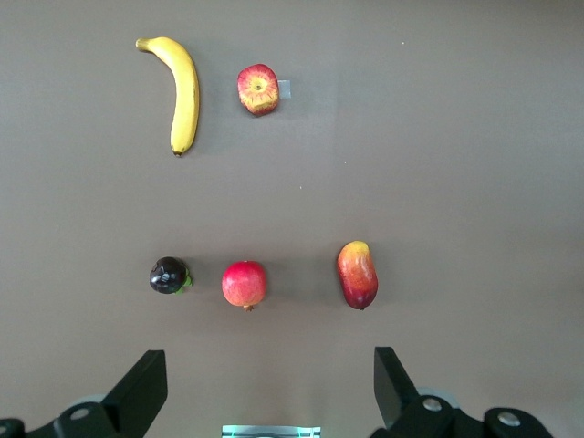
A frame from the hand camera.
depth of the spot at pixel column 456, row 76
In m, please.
about 0.597 m
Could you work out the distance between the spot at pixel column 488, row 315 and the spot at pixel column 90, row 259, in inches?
about 29.6 in
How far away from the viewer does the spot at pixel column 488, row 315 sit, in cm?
about 67.9 cm
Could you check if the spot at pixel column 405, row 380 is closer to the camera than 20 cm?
yes
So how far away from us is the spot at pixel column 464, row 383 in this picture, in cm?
about 70.6 cm
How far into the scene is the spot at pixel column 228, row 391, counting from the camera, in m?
about 0.690 m
